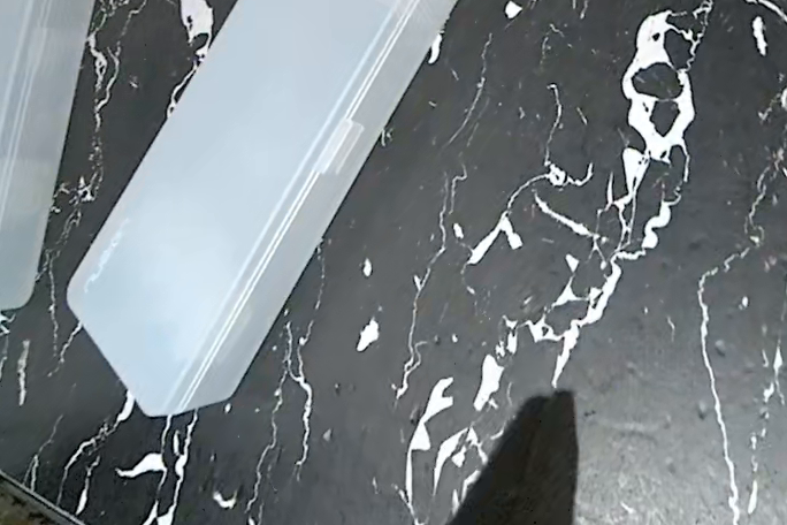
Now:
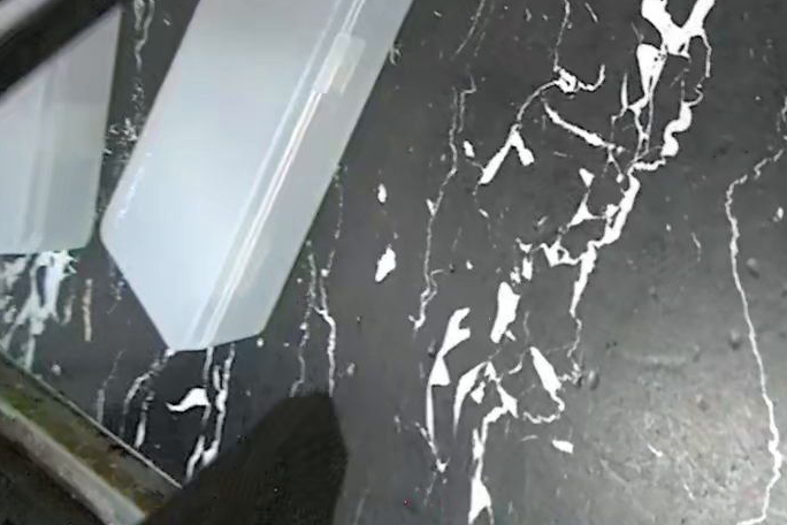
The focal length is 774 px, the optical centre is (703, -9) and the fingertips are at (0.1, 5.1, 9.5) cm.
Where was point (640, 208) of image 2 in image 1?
[620, 292]
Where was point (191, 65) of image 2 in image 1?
[178, 134]
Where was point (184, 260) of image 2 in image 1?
[166, 324]
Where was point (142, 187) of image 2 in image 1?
[119, 251]
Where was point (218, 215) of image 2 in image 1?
[205, 282]
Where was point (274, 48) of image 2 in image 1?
[275, 126]
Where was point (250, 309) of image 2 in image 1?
[225, 374]
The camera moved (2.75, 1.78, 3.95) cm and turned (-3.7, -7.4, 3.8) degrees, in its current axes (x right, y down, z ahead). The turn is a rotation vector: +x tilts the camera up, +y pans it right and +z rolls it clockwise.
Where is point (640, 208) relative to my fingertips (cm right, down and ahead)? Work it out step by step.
In image 1: (620, 292)
Lens distortion: small
Corrected for the turn = (620, 292) rotated by (3.7, 7.4, -3.8) degrees = (739, 236)
Shift in x = 739 - 640 = 99 px
Pixels from centre = 739 - 703 = 36 px
Depth = (focal length * move right - pixels from centre * move ahead) / shift = (774 * 2.75 - 36 * 3.95) / 99 = (2128.5 - 142.2) / 99 = 1986.3 / 99 = 20.1 cm
Right of the camera ~ -1.6 cm
Down from the camera ~ 5.2 cm
Offset = (right, down, depth) - fingertips = (-1.6, 5.2, 20.1) - (0.1, 5.1, 9.5) = (-1.7, 0.1, 10.6) cm
Would the fingertips close on that exact spot? no
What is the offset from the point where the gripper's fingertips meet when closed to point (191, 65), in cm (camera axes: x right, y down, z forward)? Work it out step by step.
In image 1: (178, 134)
Lens distortion: small
Corrected for the turn = (178, 134) rotated by (3.7, 7.4, -3.8) degrees = (325, 103)
Shift in x = 325 - 191 = 134 px
Pixels from centre = 325 - 703 = -378 px
Depth = (focal length * move right - pixels from centre * move ahead) / shift = (774 * 2.75 - (-378) * 3.95) / 134 = (2128.5 - (-1493.1)) / 134 = 3621.6 / 134 = 27.0 cm
Right of the camera ~ -17.8 cm
Down from the camera ~ 2.4 cm
Offset = (right, down, depth) - fingertips = (-17.8, 2.4, 27.0) - (0.1, 5.1, 9.5) = (-17.9, -2.7, 17.5) cm
Would the fingertips close on that exact spot? no
